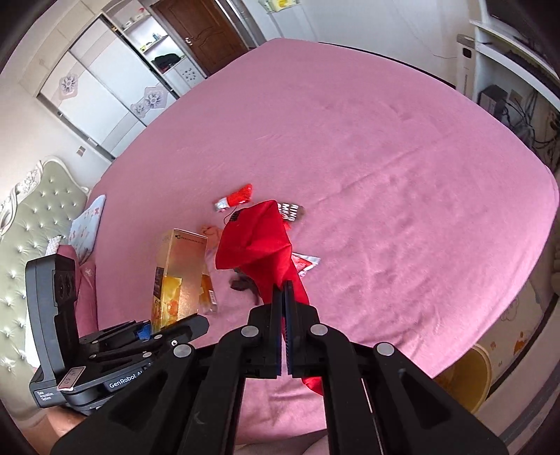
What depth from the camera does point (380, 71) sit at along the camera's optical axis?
19.77 inches

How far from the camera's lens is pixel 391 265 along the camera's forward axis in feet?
1.00

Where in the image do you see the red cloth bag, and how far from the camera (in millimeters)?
[259,242], 127 millimeters

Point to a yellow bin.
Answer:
(466, 378)

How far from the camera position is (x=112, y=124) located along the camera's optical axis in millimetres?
1655

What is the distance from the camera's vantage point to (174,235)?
161 millimetres

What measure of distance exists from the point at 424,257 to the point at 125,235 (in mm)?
954

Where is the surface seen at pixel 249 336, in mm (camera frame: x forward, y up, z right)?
(77, -39, -11)

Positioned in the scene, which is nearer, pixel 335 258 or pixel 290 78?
pixel 335 258

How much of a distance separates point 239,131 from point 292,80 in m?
0.31

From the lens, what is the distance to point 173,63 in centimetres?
166.4

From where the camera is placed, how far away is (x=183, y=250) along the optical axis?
6.54 inches

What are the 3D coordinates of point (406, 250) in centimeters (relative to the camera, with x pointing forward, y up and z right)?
(30.1, -2.3, 20.5)

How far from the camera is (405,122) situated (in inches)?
15.28

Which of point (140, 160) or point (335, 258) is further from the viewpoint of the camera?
point (140, 160)

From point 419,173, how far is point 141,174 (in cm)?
109.9

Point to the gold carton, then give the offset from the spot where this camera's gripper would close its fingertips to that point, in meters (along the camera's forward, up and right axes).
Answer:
(179, 280), offset (0.032, 0.000, -0.083)

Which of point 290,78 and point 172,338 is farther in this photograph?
point 290,78

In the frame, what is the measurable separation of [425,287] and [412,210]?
0.441ft

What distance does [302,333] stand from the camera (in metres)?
0.08
